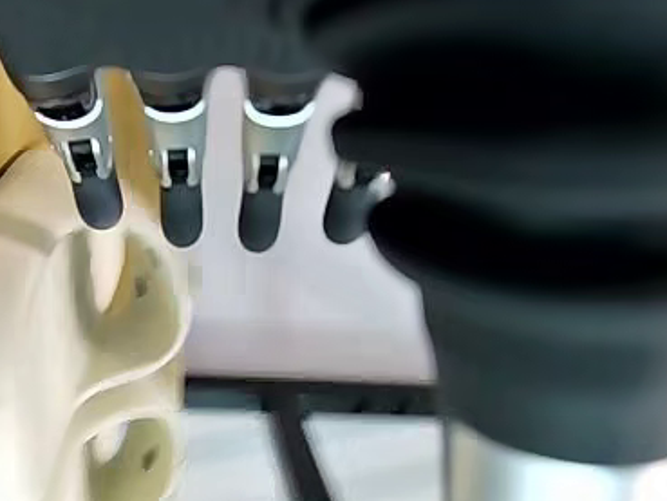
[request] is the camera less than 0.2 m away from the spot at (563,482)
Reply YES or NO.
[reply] YES
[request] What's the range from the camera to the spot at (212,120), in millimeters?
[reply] 386 mm from the camera.
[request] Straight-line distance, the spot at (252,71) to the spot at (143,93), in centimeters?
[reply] Estimated: 4.5 cm.
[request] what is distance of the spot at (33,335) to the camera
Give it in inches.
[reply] Around 6.1 in.
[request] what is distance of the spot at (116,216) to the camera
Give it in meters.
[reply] About 0.150 m.
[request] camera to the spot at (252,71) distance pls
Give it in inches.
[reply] 3.2 in from the camera.
